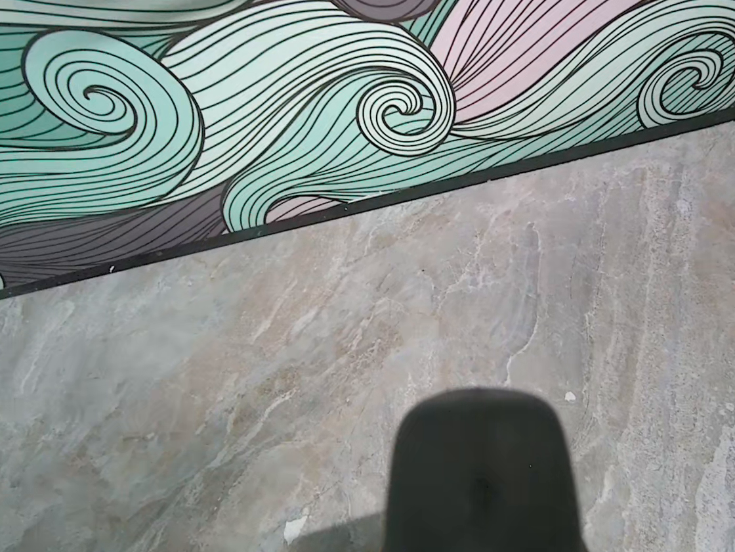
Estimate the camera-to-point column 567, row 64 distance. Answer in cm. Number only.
43.6
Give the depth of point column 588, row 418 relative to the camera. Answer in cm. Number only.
33.9
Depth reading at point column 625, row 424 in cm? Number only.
32.5
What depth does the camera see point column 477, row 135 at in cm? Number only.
51.6
